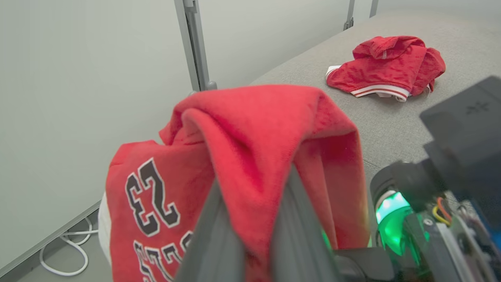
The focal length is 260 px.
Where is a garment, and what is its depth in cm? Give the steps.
Position in the image: (395, 69)
Opposite edges: (383, 96), (389, 37)
Span in the image = sqrt((389 - 383)^2 + (96 - 37)^2) = 59 px
Real span: about 10.5 cm
Depth = focal length * real span / span in the image = 260 * 10.5 / 59 = 46.3 cm
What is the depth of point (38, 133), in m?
0.516
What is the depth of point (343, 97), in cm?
51.7
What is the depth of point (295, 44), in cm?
119.7
